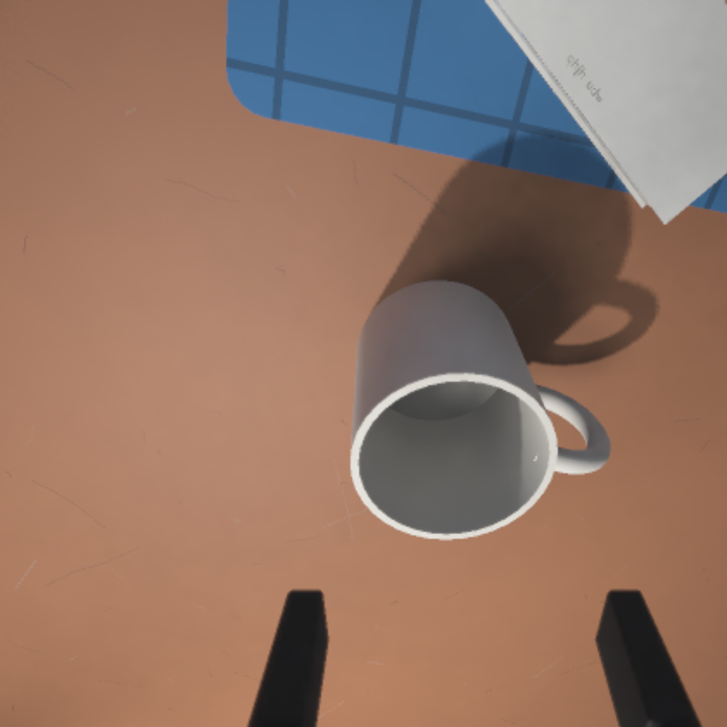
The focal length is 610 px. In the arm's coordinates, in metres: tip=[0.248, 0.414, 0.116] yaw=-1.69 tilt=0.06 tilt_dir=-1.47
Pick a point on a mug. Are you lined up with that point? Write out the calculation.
Mug: at (455, 430)
Where the gripper would land: (417, 299)
Error right in the image ≈ 0.019 m
Error up in the image ≈ -0.066 m
Image right, in the arm's axes = (cos(yaw), sin(yaw)) = (cos(-1.69), sin(-1.69)) = (-0.119, -0.993)
Image up, in the arm's axes = (-sin(yaw), cos(yaw)) = (0.993, -0.119)
Move = error right × image right + error up × image up = 0.019 × (-0.119, -0.993) + (-0.066) × (0.993, -0.119) = (-0.068, -0.011) m
New position = tip + move = (0.248, 0.414) + (-0.068, -0.011) = (0.180, 0.403) m
Distance to move = √((-0.068)² + (-0.011)²) = 0.069 m
Lined up (within 0.02 m)? 0.069 ≥ 0.02, so no
